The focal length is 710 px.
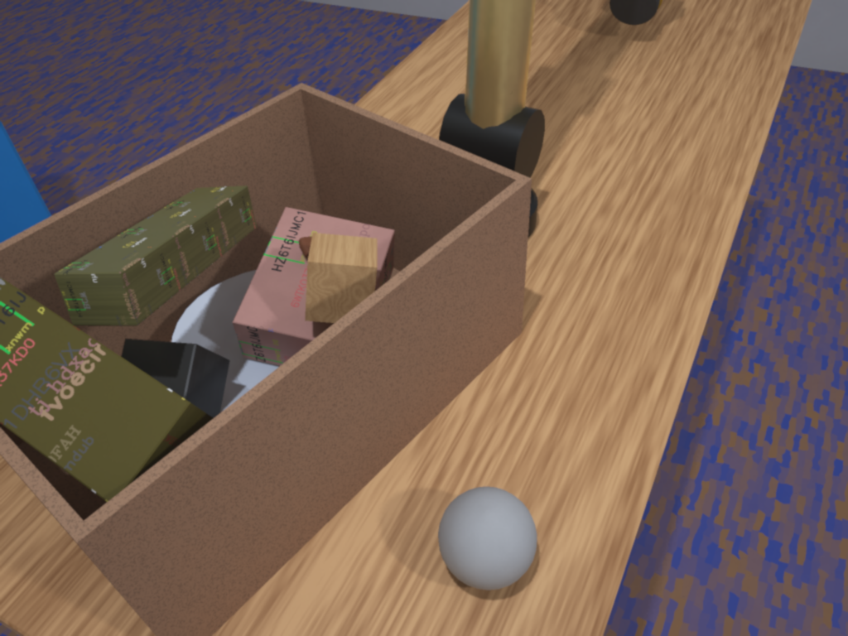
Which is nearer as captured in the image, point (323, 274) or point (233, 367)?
point (323, 274)

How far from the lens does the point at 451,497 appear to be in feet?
1.77

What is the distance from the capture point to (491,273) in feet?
1.81

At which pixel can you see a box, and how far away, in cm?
(155,257), 45.2 cm

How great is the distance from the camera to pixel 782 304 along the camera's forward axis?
196.6cm

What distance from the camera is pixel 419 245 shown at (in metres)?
0.67

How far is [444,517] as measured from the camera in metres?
0.47

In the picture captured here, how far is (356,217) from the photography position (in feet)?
2.35

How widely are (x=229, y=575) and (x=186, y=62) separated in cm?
322.2

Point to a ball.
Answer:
(487, 537)

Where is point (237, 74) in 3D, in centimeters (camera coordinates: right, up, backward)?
(-82.3, 107.1, -311.8)

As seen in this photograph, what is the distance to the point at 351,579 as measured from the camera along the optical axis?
498 mm

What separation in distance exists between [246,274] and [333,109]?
0.17 meters

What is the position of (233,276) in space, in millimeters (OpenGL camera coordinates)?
(-186, 41, -694)

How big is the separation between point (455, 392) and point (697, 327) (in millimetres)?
235

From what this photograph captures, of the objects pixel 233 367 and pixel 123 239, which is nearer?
pixel 123 239

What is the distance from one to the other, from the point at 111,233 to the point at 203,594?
0.29 m

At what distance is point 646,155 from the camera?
33.30 inches

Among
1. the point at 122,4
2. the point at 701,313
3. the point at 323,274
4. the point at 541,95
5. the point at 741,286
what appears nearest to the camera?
the point at 323,274
